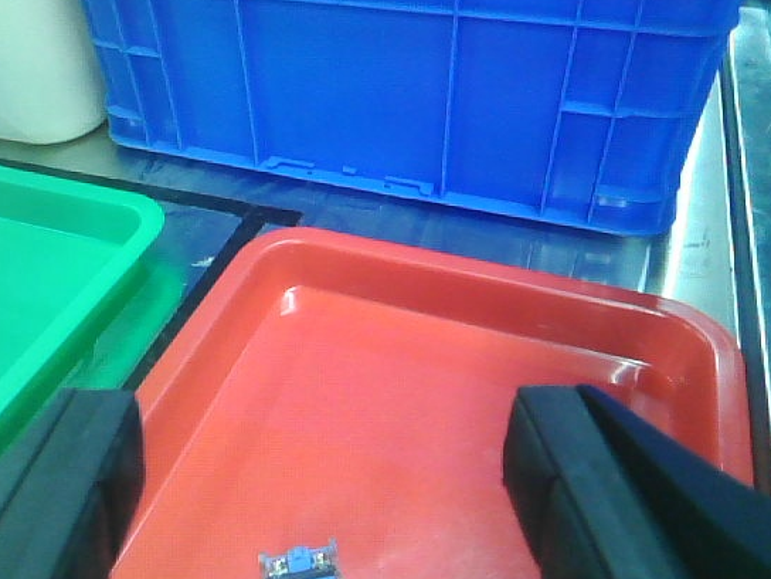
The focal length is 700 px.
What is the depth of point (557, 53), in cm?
38.9
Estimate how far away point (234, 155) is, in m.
0.524
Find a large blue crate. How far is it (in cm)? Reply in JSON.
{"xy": [512, 74], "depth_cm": 40.7}
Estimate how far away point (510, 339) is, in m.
0.381
